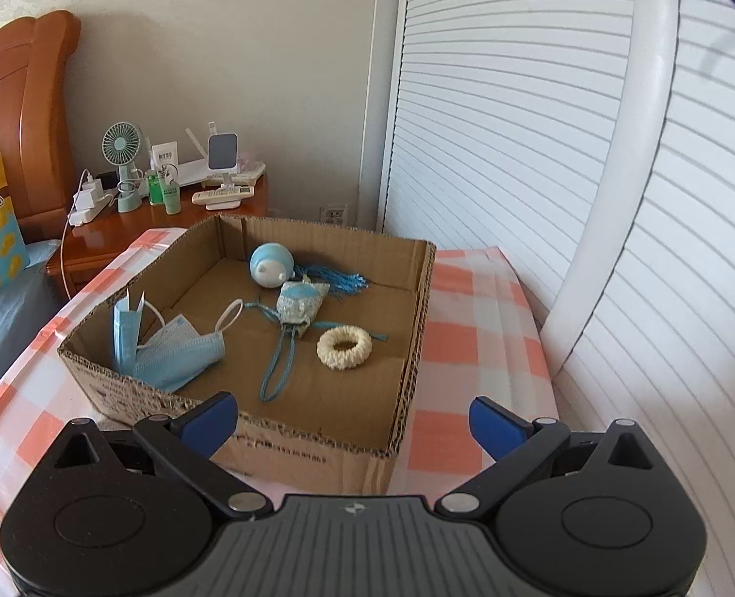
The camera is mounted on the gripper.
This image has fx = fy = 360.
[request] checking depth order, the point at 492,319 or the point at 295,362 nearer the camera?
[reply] the point at 295,362
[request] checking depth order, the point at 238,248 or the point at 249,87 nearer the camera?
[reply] the point at 238,248
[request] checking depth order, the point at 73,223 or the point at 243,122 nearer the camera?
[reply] the point at 73,223
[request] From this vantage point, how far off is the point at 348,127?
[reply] 92.2 centimetres
